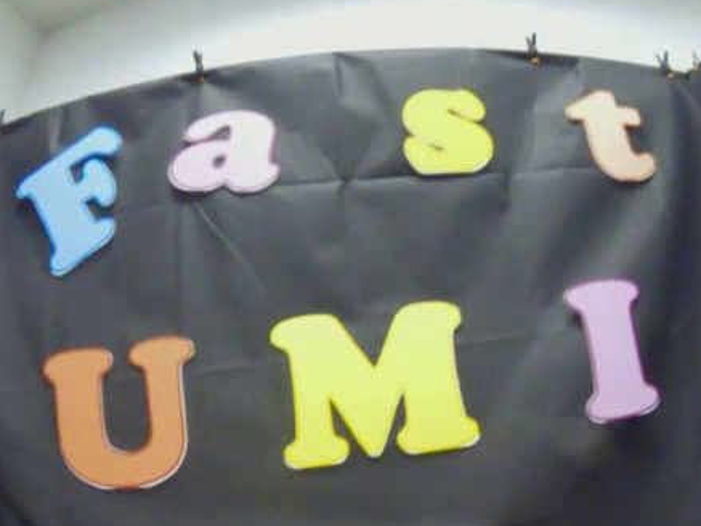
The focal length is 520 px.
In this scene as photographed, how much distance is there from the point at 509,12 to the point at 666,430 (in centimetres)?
136.2

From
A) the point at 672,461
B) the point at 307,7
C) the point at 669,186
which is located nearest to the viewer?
the point at 672,461

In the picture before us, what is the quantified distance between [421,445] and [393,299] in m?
0.313

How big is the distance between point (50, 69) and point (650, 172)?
1.801 m

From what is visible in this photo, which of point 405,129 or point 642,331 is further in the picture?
point 405,129

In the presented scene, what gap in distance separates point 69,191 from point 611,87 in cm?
134.3

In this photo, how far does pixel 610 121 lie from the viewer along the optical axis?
1082 mm

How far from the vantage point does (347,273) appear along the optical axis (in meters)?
0.988

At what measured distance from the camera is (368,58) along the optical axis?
3.920 feet

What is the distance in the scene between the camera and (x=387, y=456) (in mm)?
840

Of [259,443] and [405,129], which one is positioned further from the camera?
[405,129]

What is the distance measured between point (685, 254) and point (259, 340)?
90.4 centimetres

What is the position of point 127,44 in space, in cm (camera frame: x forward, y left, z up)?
(140.2, 71.2, 86.0)

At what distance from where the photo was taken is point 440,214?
1.022m

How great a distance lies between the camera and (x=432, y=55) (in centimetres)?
119.4

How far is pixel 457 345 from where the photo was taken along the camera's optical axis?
92.1cm

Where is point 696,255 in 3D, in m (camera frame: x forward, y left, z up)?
(0.941, -0.735, 0.064)

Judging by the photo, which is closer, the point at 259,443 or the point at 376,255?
the point at 259,443

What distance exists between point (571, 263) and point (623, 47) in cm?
89.9

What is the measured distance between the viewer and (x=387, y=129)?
110.9cm

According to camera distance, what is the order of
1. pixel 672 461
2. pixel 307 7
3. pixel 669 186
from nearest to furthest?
pixel 672 461, pixel 669 186, pixel 307 7

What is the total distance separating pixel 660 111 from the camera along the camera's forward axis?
1089 millimetres

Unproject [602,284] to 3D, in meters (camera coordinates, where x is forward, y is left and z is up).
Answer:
(0.930, -0.488, -0.028)
